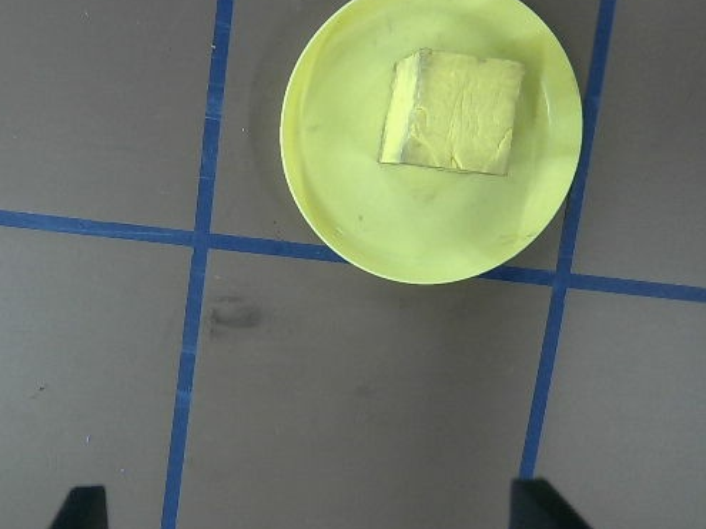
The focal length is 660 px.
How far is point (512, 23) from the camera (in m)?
0.398
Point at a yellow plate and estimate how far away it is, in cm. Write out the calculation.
Pixel: (414, 224)
Edge pixels: (281, 129), (581, 129)
Size in pixels = 581 - 281 = 300 px
Actual size ≈ 18.5 cm
Depth = focal length * actual size / size in pixels = 660 * 18.5 / 300 = 40.7 cm
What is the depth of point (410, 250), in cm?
42.2
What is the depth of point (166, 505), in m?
0.444
